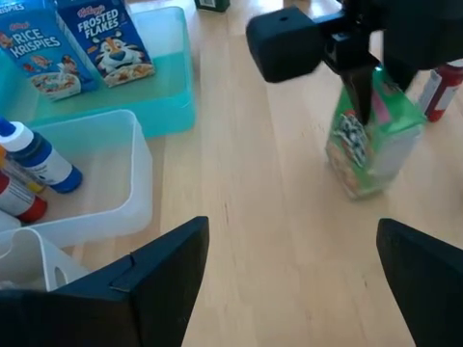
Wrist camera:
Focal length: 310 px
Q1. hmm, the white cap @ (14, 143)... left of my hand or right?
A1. Left

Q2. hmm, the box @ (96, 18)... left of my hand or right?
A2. Left

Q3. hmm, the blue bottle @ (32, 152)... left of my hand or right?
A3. Left

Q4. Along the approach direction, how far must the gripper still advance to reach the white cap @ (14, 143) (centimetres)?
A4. 19 centimetres

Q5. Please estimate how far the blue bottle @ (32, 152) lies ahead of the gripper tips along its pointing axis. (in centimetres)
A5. 20 centimetres

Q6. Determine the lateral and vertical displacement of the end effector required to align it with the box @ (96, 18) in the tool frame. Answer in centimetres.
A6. Left 21 centimetres and up 11 centimetres

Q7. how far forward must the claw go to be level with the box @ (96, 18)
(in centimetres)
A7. 32 centimetres

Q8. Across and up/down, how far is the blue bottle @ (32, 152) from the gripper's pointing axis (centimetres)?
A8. Left 24 centimetres and down 3 centimetres

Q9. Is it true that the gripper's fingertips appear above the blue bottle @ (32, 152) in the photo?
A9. No

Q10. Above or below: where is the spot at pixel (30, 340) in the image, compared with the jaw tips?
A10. Below

